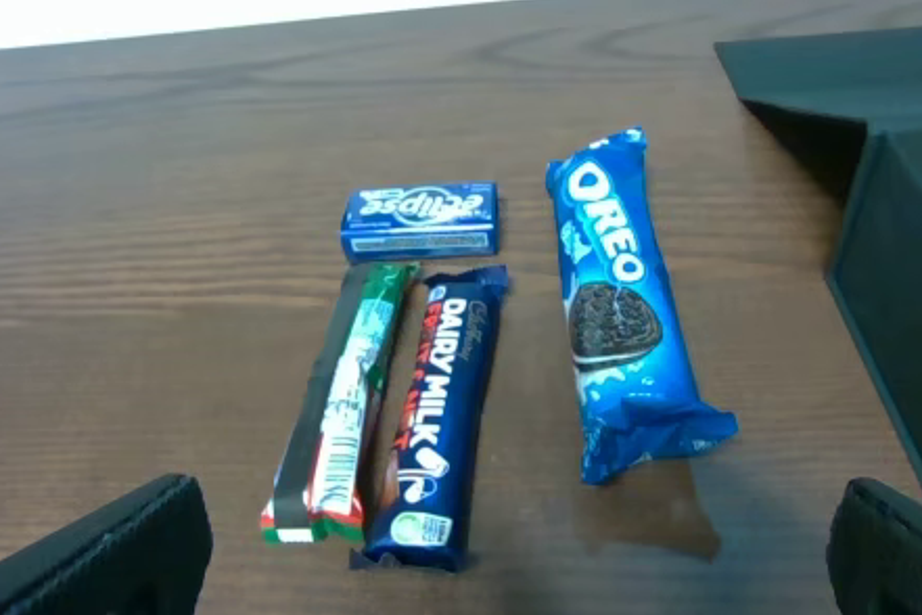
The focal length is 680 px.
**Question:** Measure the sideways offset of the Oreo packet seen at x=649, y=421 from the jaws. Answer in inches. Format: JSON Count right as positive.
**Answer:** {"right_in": 1.8}

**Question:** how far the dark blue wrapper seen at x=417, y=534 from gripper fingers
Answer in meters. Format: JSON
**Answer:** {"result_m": 0.142}

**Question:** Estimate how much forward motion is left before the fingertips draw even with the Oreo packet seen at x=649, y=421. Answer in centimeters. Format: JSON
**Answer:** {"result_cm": 11.3}

